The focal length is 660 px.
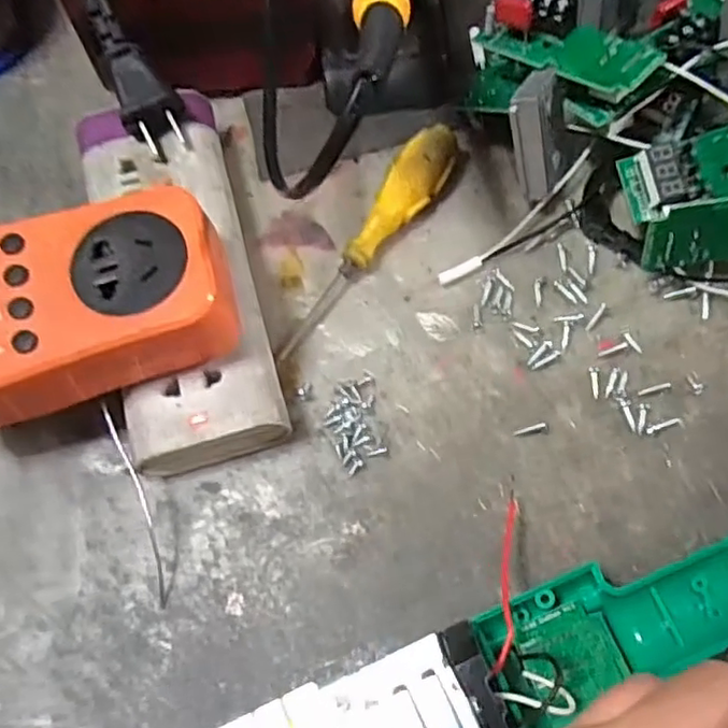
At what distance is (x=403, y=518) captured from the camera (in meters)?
0.268

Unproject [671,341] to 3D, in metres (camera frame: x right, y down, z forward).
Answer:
(0.138, -0.009, 0.286)

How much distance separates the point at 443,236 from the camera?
32.4cm

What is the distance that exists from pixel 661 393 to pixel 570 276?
0.068 meters

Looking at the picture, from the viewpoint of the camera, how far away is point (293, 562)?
26.5 cm

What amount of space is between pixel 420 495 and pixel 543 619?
2.86 inches

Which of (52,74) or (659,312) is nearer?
(659,312)

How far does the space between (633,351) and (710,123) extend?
0.122 meters

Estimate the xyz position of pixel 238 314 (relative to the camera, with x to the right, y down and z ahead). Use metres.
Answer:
(-0.048, -0.017, 0.275)

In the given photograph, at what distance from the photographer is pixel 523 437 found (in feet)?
0.901

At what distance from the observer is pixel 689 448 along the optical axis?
26.4 centimetres

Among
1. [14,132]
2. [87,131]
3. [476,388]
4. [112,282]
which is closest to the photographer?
[112,282]

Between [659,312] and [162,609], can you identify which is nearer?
[162,609]

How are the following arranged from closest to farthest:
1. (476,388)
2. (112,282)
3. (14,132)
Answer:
(112,282) → (476,388) → (14,132)

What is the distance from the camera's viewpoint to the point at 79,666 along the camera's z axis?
0.259 metres

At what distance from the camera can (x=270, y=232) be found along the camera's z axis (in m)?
0.334

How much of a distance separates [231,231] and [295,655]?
0.600 ft

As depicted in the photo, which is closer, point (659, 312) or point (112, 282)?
point (112, 282)

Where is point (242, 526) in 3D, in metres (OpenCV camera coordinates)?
(-0.049, 0.069, 0.274)

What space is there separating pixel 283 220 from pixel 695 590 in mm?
245

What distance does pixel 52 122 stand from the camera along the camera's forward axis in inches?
14.90

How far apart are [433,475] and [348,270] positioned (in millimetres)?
103

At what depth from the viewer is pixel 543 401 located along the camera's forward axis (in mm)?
282
